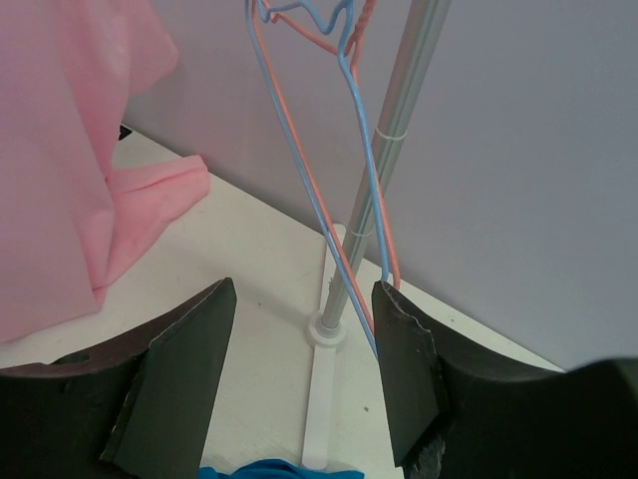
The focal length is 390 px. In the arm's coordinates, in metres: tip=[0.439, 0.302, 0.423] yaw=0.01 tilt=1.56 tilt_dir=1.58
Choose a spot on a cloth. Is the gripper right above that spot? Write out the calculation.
Cloth: pixel (271, 464)
Spot straight below the gripper: (257, 462)
Error right in the picture ≈ 0.016 m
Error up in the picture ≈ -0.003 m
Picture right, in the arm's axes = (cos(yaw), sin(yaw)) = (cos(0.01), sin(0.01)) = (1.000, 0.010)
Picture up, in the arm's axes = (-sin(yaw), cos(yaw)) = (-0.010, 1.000)
Move = error right × picture right + error up × picture up = 0.016 × (1.000, 0.010) + (-0.003) × (-0.010, 1.000) = (0.016, -0.003) m
Target = tip + move = (0.439, 0.302) + (0.016, -0.003) = (0.455, 0.299) m
Distance to move = √(0.016² + (-0.003)²) = 0.016 m
Lined up (within 0.02 m)? 0.016 < 0.02, so yes
